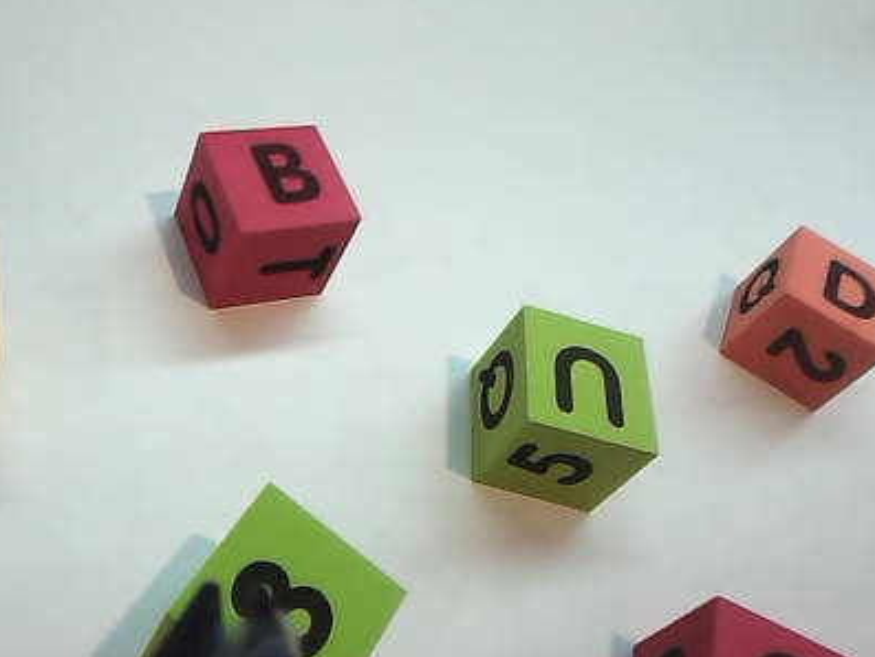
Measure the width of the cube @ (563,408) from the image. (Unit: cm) 7.5
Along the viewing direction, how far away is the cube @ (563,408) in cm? 35.5
